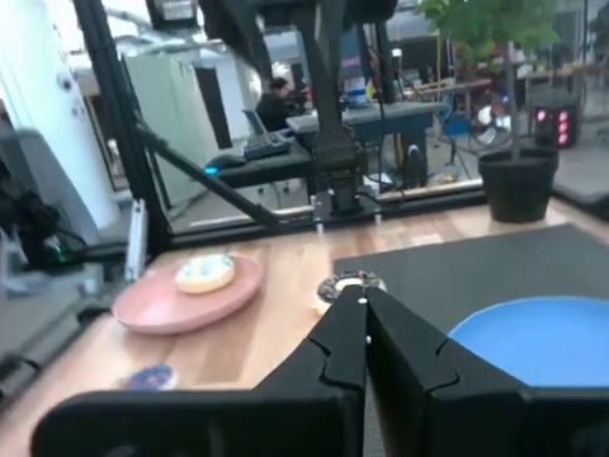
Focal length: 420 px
**Question:** Would turning the camera to the right make the blue plate at [566, 342] drift toward the edge of the frame?
**Answer:** No

**Question:** Want the small cream donut at [204, 274] closer to the image centre? Push it from which side, left or right?
**Answer:** Left

**Question:** Is the claim 'the blue plate at [566, 342] is not on the right side of the photo' correct?
**Answer:** No

